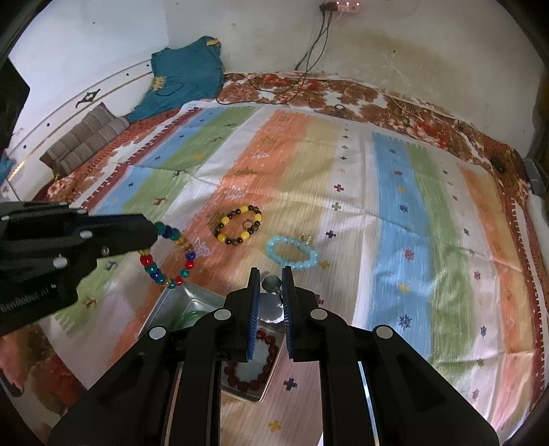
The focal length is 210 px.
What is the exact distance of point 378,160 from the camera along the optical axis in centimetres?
46.2

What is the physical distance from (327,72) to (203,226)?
2.903 feet

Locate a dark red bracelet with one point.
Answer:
(254, 364)

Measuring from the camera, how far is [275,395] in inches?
7.11

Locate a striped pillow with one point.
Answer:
(81, 138)

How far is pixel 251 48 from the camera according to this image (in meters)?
0.765

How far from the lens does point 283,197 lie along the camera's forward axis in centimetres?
38.2

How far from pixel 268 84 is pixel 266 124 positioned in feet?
1.303

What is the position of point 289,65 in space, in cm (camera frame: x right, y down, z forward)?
(7.3, -74.9, 78.7)

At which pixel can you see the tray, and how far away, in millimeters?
[178, 302], 226 millimeters

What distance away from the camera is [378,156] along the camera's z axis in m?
0.476

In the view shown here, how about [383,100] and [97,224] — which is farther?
[383,100]

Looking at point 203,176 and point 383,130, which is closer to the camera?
point 203,176

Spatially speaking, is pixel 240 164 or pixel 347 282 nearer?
pixel 347 282

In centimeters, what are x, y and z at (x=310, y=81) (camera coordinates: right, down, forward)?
(16.2, -64.1, 77.6)

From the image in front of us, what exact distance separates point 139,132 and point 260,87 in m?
0.529

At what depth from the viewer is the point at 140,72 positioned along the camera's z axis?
73.6cm

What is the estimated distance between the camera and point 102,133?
1.838ft

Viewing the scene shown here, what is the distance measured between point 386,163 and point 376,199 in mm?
156

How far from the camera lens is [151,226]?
113mm
